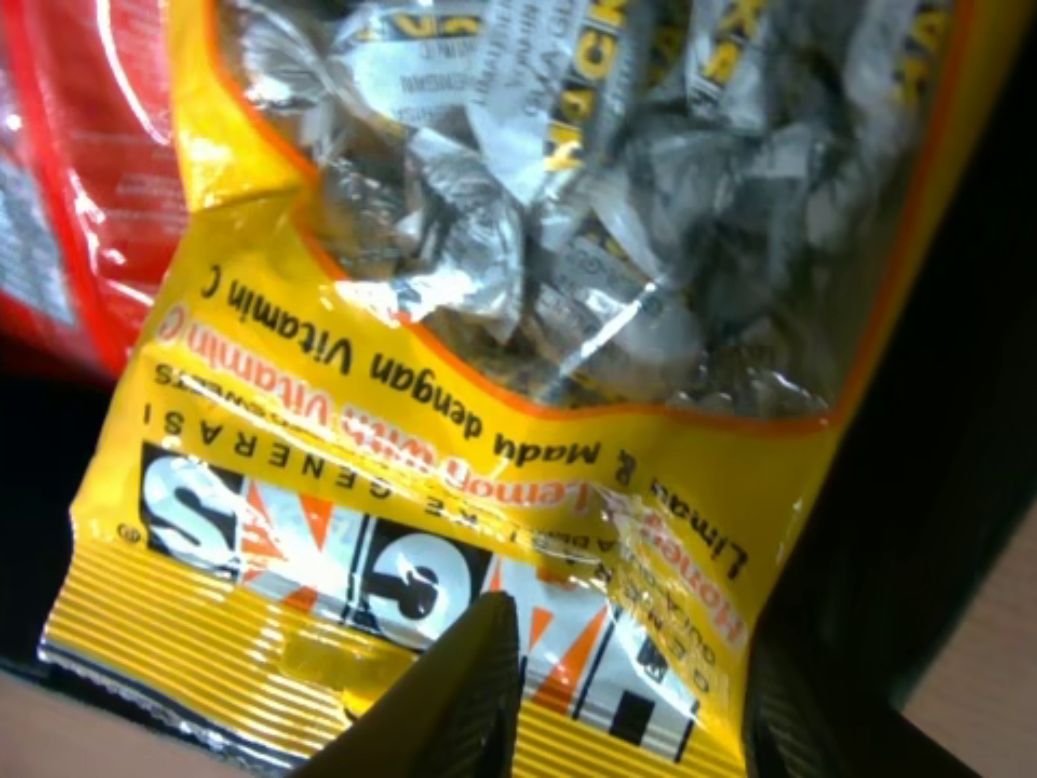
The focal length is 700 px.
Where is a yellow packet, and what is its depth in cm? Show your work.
Location: (376, 461)
Edges: (163, 288), (846, 423)
Size in the image = √((846 − 163)² + (423 − 288)²) = 696 px
Physical size ≈ 8.6 cm
Depth = focal length × physical size ÷ size in the image = 700 × 8.6 ÷ 696 = 8.6 cm
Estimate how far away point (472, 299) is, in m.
0.081
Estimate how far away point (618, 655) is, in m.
0.103
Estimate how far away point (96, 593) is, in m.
0.107
